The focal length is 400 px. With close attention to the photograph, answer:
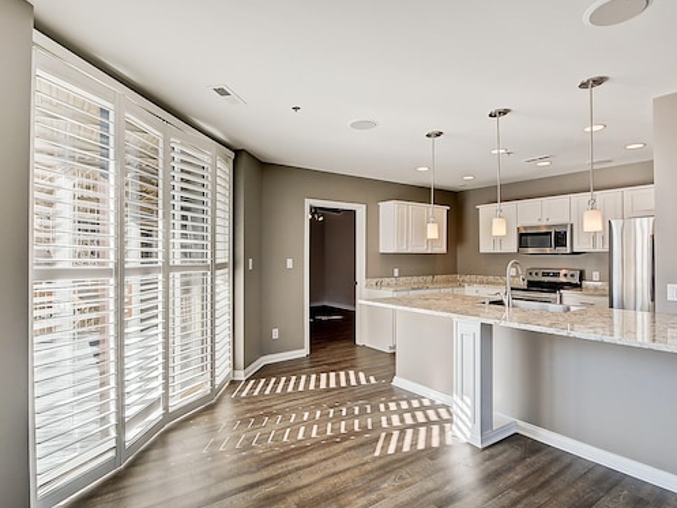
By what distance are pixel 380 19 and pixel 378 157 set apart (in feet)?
9.28

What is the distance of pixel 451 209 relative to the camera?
707 centimetres

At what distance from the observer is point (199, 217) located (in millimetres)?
3434

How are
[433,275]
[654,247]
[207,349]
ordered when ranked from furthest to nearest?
[433,275]
[207,349]
[654,247]

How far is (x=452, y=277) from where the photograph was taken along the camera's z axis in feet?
23.4

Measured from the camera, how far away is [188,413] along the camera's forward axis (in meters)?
3.30

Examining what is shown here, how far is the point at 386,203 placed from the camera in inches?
237

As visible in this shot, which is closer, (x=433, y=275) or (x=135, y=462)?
(x=135, y=462)

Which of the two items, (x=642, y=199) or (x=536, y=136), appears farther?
(x=642, y=199)

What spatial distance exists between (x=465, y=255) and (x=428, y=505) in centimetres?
545

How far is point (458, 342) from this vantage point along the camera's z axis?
2955 mm

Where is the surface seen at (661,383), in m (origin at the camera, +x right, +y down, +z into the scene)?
(1.96, 0.79, 2.41)

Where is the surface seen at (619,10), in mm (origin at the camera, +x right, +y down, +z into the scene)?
(1293, -1123, 1864)

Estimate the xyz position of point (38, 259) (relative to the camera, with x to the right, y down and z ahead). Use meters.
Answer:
(-1.50, 0.03, 1.96)

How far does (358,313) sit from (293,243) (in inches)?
63.3

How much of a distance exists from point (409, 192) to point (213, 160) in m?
3.73

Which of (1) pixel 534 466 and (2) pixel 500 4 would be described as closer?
(2) pixel 500 4

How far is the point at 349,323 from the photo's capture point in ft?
25.9

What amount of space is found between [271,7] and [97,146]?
4.19ft

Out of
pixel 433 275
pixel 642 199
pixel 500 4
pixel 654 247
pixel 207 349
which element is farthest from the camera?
pixel 433 275

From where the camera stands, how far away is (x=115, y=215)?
7.94ft

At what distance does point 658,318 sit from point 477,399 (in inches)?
50.4

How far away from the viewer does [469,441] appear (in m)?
2.86
